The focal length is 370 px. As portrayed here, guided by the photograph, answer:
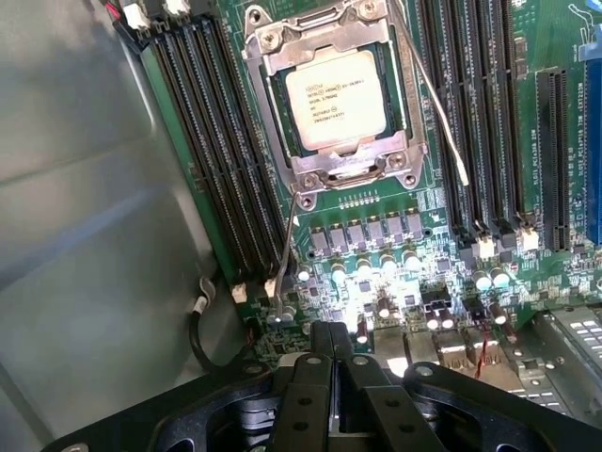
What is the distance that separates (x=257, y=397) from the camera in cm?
9.5

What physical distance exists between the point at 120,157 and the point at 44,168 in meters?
0.04

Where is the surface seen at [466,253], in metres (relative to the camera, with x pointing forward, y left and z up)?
(0.186, -0.083, -0.012)

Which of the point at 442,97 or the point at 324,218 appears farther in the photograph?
the point at 324,218

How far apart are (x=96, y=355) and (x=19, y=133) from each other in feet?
0.26

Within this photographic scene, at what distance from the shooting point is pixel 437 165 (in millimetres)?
189

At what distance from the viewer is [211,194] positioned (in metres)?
0.21

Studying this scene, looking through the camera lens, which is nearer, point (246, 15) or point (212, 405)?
point (212, 405)

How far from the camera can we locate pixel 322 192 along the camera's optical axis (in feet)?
0.66

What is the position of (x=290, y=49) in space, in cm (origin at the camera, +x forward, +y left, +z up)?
(17.0, 0.5, 8.3)

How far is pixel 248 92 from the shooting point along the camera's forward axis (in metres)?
0.19

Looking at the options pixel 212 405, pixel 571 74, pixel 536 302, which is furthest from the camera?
pixel 536 302

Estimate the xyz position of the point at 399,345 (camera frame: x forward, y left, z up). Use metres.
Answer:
(0.215, -0.057, -0.067)

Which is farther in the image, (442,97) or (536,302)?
(536,302)

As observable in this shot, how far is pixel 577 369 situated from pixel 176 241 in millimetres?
216

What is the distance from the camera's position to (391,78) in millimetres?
173

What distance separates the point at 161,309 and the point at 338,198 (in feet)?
0.35

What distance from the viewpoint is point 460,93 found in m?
0.17

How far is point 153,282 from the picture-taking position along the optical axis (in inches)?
6.73

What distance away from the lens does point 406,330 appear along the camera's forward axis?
22.8cm

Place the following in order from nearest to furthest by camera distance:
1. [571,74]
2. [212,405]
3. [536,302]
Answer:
[212,405] → [571,74] → [536,302]

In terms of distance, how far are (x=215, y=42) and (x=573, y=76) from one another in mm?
166

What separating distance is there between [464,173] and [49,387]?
184 millimetres
